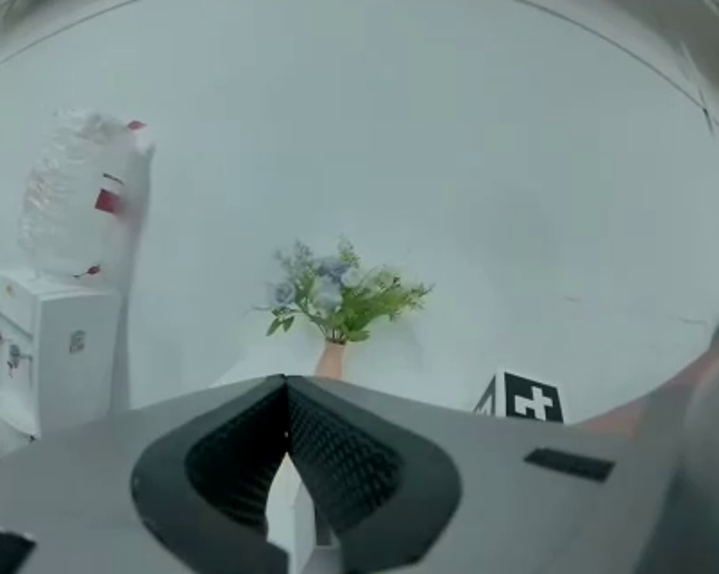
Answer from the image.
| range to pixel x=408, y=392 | 723 mm |
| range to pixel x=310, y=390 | 99 mm |
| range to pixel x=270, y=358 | 689 mm |
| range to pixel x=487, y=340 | 735 mm |
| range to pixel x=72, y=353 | 456 mm |
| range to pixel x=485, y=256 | 722 mm |
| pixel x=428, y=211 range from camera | 703 mm |
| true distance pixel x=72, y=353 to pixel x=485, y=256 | 1127 mm |
